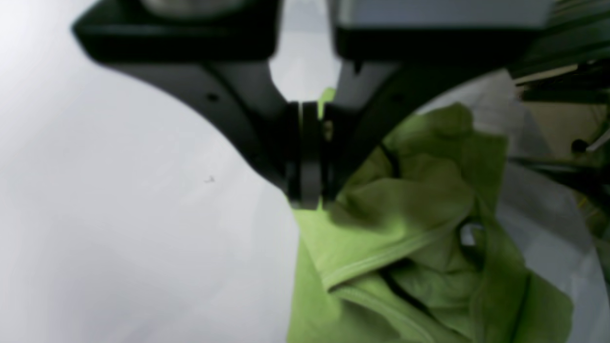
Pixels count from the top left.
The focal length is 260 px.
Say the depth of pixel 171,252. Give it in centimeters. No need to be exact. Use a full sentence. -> In camera coordinates, pixel 171,252 has a depth of 20 cm.
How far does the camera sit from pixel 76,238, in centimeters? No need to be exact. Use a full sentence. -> The camera sees pixel 76,238 at a depth of 19 cm.
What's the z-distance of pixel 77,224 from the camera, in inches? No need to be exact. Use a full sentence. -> Seen from the camera, pixel 77,224 lies at a depth of 8 in.
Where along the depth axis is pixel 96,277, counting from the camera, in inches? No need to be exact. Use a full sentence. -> Pixel 96,277 is at a depth of 8 in.
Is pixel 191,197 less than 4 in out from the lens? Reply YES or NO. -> NO
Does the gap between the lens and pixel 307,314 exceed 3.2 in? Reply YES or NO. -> YES
